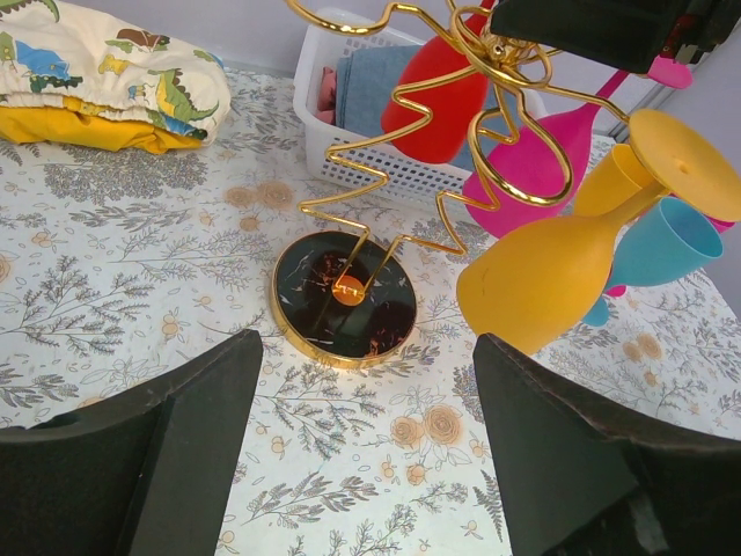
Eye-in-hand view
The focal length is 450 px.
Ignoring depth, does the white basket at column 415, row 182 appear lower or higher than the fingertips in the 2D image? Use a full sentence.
In the 2D image, the white basket at column 415, row 182 appears higher than the fingertips.

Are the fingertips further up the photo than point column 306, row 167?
No.

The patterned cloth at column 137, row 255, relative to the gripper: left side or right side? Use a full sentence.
The patterned cloth at column 137, row 255 is positioned to the gripper's left.

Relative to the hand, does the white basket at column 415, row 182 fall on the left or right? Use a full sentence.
Relative to the gripper, the white basket at column 415, row 182 is on the right.

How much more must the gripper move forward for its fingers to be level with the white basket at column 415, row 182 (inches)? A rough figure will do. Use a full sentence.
The approach-axis offset between the TCP and the white basket at column 415, row 182 is 14 in.

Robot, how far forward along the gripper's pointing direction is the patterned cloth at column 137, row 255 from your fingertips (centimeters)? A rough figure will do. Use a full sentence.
Measured along the approach axis, the fingertips are short of the patterned cloth at column 137, row 255 by 21 cm.

